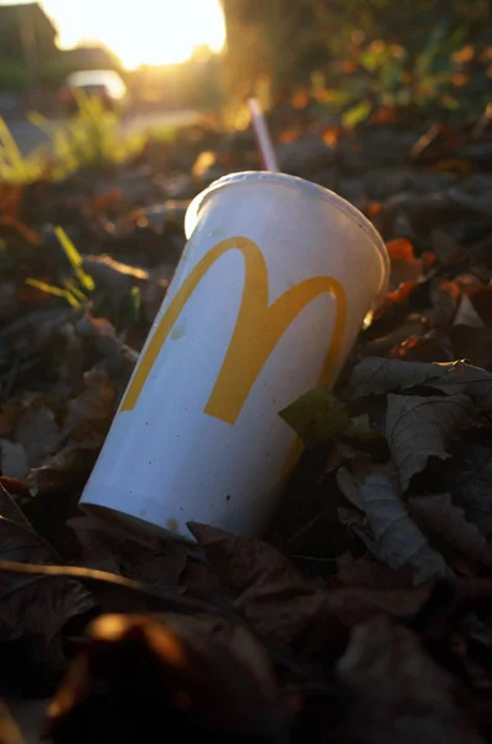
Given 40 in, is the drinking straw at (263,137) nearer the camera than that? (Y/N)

Y

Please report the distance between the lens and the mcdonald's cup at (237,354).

From the lens, the mcdonald's cup at (237,354) is about 14.9 in away.

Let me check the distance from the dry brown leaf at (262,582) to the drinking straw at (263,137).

The dry brown leaf at (262,582) and the drinking straw at (263,137) are 9.1 in apart.

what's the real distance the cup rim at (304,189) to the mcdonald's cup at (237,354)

Measured in 3D, the distance from the cup rim at (304,189) to the mcdonald's cup at (237,354) is 2.8 in.

